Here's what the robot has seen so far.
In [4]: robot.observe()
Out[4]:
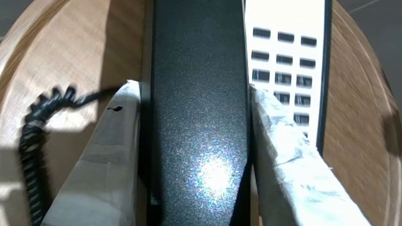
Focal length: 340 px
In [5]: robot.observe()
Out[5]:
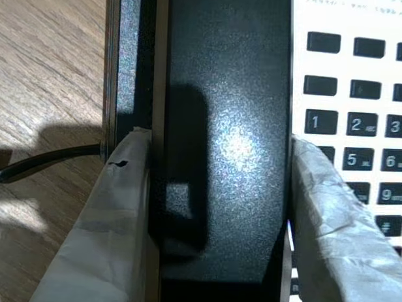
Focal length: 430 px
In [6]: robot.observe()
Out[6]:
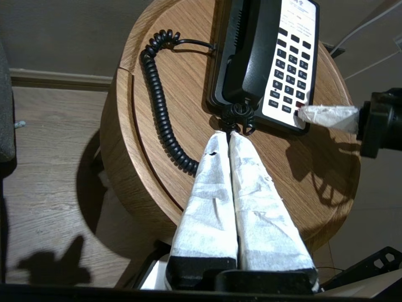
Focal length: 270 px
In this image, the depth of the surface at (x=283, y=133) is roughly 38.8 cm.
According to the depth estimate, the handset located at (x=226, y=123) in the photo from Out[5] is 9.9 cm from the camera.
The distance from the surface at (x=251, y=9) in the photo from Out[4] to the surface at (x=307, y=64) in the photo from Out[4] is 6.2 cm.
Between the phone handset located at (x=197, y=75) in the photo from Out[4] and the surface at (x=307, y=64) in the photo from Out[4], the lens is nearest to the phone handset located at (x=197, y=75) in the photo from Out[4].
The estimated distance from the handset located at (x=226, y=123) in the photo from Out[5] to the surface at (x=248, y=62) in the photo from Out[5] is 1.5 cm.
